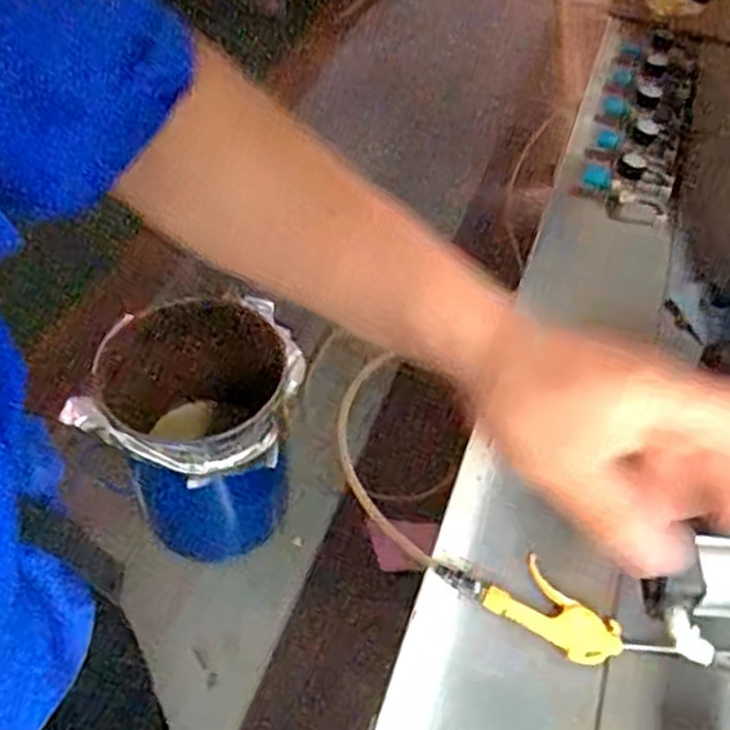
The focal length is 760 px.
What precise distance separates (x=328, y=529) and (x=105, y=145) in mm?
980

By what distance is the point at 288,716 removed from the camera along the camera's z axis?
3.853ft

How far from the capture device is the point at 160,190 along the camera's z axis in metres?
0.428

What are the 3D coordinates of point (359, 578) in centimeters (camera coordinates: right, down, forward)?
(-1.0, 35.5, 126.6)

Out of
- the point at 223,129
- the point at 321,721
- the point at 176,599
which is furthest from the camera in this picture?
the point at 176,599

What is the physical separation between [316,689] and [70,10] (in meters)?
1.074

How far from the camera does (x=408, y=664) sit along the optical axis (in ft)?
2.492

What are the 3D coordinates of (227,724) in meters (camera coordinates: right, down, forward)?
(-0.211, 0.551, 1.167)

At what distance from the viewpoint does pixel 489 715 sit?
2.370ft

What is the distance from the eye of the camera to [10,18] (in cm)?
38.5

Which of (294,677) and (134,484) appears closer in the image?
(294,677)

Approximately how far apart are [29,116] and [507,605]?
0.616 metres

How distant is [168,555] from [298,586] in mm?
236

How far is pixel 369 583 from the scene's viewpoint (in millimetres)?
1255

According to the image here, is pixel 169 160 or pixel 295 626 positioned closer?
pixel 169 160

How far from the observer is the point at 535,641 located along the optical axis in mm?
753

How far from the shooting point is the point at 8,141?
0.428m

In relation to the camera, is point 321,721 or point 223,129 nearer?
point 223,129

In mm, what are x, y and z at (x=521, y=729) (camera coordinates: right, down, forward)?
(146, 340, 711)

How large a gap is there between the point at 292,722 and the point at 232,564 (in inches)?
10.92

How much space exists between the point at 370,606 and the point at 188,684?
12.24 inches

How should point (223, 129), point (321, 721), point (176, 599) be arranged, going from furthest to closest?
point (176, 599), point (321, 721), point (223, 129)

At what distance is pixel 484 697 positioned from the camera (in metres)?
0.732
